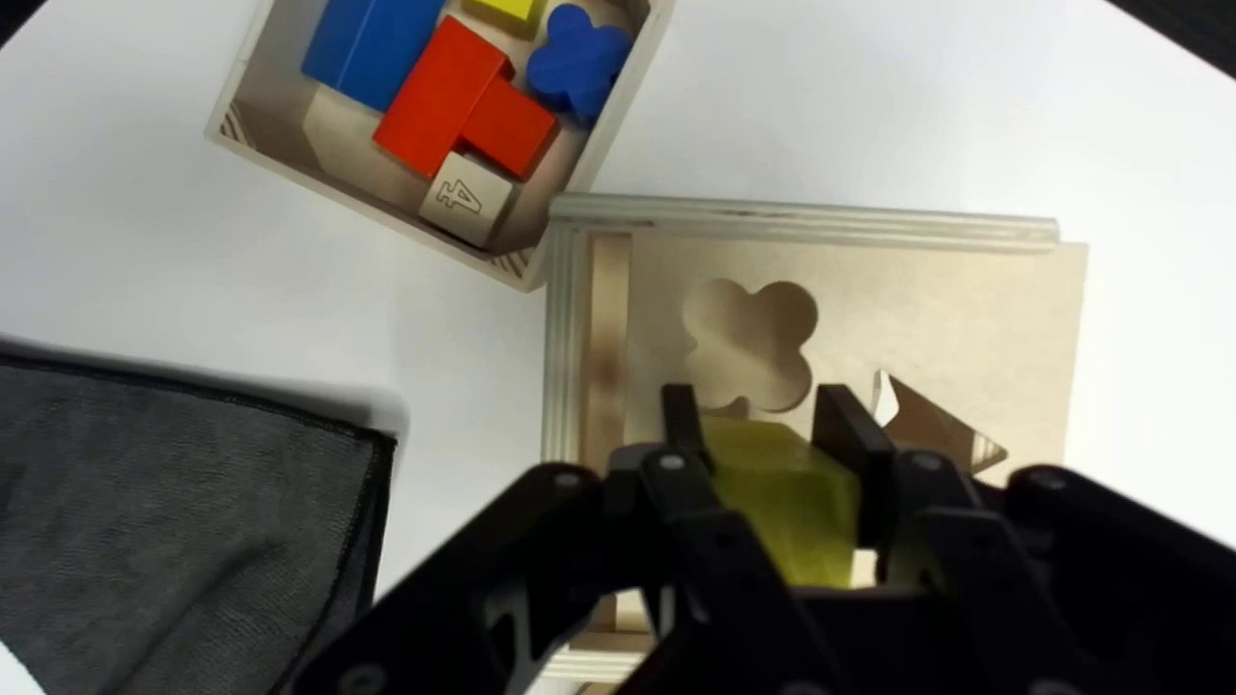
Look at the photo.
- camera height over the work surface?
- It's 0.340 m up.
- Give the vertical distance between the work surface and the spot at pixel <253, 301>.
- Its height is 0.000 m.
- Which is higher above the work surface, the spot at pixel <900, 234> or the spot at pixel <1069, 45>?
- The spot at pixel <900, 234> is higher.
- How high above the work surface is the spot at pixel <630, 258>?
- It's 0.136 m up.
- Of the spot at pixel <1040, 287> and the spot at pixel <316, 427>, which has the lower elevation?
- It's the spot at pixel <316, 427>.
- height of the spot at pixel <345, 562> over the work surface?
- Its height is 0.039 m.
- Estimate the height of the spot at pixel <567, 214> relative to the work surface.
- Its height is 0.145 m.
